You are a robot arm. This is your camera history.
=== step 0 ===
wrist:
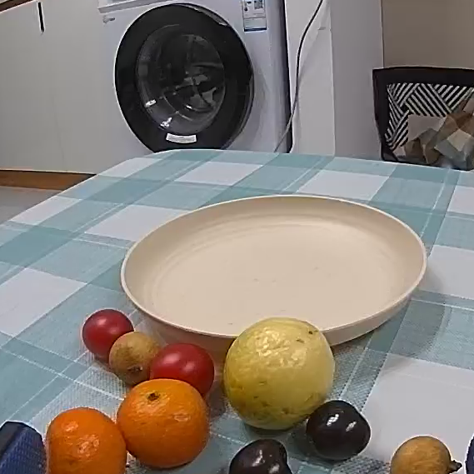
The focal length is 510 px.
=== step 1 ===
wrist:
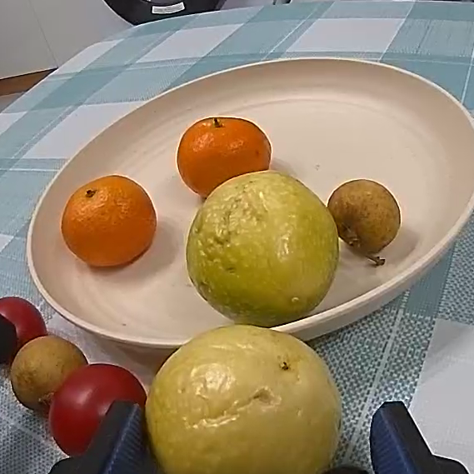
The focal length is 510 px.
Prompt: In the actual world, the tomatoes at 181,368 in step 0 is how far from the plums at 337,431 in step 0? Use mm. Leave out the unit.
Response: 82

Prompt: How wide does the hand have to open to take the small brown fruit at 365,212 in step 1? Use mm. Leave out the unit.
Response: 29

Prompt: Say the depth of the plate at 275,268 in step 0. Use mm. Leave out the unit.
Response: 382

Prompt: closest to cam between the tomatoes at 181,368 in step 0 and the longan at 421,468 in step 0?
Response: longan

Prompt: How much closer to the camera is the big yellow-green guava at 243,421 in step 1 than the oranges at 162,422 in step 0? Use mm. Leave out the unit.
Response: 100

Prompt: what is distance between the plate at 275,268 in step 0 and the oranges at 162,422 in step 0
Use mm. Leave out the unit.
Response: 196

